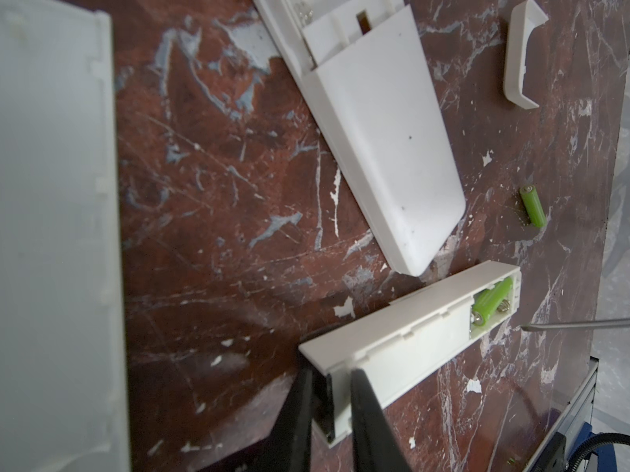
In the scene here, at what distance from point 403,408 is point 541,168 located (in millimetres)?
227

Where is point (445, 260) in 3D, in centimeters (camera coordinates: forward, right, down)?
(15.6, 7.9, 1.4)

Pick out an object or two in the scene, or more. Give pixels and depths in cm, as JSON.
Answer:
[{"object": "small white cover", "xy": [515, 52], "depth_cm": 15.8}, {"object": "slim white remote", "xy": [404, 339], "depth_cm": 10.6}, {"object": "wide white remote", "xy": [384, 143], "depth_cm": 9.6}]

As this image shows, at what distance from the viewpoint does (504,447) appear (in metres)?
0.244

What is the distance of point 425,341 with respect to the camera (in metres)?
0.112

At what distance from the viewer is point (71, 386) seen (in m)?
0.070

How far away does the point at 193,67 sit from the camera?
0.078m

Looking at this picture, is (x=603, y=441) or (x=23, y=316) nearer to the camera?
(x=23, y=316)

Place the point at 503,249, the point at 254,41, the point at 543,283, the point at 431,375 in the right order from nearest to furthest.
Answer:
the point at 254,41 < the point at 431,375 < the point at 503,249 < the point at 543,283

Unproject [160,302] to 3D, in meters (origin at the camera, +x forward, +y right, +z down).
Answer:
(0.080, -0.045, 0.018)

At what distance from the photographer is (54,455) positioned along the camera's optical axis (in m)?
0.070

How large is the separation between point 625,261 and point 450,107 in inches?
20.89

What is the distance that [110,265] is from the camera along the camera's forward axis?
0.071 meters

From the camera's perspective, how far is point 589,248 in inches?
13.56

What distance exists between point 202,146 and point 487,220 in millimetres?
184

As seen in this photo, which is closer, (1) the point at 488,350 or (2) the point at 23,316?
(2) the point at 23,316

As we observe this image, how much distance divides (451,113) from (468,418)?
0.674ft

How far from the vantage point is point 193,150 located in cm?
8.0
